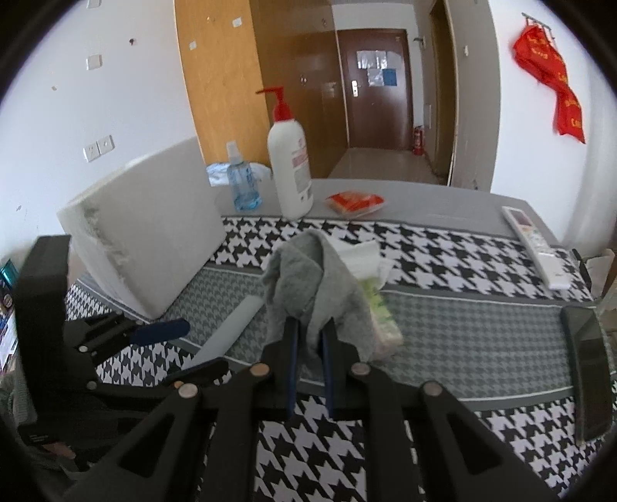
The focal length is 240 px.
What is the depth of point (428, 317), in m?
0.193
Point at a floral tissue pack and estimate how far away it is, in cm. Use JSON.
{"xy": [379, 320], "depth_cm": 16.3}
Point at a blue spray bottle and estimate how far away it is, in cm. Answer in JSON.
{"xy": [241, 185], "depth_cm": 37.9}
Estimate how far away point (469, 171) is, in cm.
124.5
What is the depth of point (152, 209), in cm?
20.6
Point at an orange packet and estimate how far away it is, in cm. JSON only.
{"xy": [354, 202], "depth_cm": 32.7}
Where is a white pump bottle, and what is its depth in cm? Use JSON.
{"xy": [289, 173], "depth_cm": 30.8}
